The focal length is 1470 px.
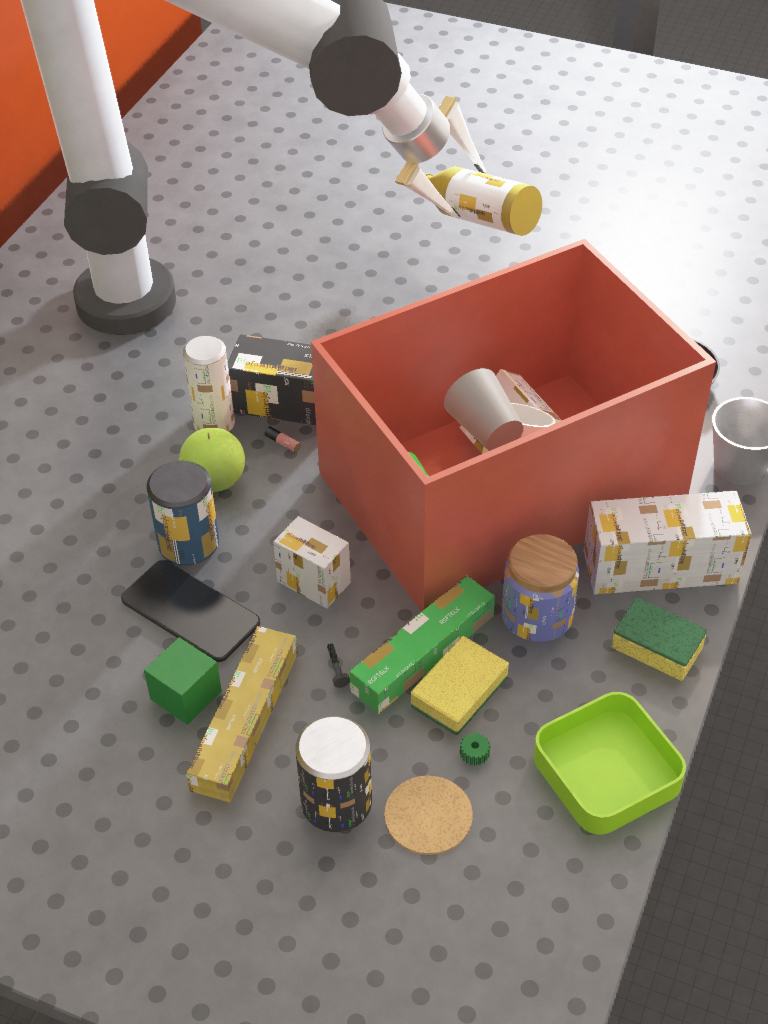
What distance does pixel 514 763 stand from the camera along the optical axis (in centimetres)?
156.8

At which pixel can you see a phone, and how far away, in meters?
[190,610], 1.702 meters

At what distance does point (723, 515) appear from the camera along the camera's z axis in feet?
5.518

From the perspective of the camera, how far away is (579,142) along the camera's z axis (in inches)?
91.86

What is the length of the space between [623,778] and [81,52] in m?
1.047

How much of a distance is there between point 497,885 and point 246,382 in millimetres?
737

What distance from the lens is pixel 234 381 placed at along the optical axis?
1.888m

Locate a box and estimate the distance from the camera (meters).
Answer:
[666, 542], 1.661 meters

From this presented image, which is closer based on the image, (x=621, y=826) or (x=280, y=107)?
(x=621, y=826)

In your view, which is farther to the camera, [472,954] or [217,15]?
[217,15]

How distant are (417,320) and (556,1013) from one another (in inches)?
31.37

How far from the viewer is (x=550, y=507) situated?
1689 mm

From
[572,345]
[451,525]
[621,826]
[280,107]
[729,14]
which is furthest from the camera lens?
[729,14]

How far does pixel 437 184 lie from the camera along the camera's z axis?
2003 mm

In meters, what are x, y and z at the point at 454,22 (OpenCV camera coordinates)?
(0.123, -0.857, 2.582)

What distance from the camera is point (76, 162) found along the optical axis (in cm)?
186.3

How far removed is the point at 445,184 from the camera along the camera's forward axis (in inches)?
78.53

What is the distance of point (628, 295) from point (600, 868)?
26.76 inches

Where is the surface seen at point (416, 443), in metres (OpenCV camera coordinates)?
(0.042, -0.088, 1.886)
